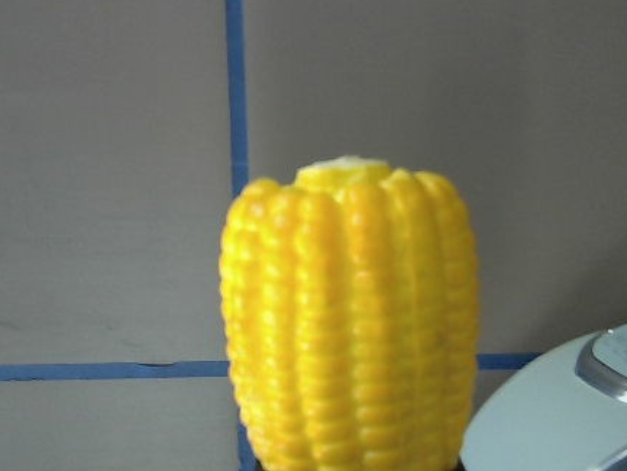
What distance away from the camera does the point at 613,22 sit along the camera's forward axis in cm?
37.7

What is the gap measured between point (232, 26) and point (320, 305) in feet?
0.96

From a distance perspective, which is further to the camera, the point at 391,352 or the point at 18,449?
the point at 18,449

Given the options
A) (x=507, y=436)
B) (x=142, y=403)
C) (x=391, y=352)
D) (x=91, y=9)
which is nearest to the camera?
(x=391, y=352)

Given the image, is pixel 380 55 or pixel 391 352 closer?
pixel 391 352

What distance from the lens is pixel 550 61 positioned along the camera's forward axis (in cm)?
38.0

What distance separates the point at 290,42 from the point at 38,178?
0.17m

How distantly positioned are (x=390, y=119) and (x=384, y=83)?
0.81 inches

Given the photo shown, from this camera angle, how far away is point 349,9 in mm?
377

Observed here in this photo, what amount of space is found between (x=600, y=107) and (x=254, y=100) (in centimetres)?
19.7

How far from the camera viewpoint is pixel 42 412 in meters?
0.40

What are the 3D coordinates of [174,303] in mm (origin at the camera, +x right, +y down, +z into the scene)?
(-82, 40, 396)

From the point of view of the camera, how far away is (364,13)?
378mm

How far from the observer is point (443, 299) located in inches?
5.06

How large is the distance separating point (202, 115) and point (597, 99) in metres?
0.23

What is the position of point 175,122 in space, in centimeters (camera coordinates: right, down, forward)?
(-7.9, -6.5, 38.4)

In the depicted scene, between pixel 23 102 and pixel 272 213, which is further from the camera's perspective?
pixel 23 102

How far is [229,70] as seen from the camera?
38.1 cm

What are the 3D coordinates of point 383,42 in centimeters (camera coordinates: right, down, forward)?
(3.9, -10.9, 37.9)

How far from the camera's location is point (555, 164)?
0.39 metres

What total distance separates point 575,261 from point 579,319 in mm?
35

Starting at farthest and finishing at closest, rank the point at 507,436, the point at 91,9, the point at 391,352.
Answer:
the point at 91,9 → the point at 507,436 → the point at 391,352

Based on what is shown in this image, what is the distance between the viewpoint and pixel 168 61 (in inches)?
14.99
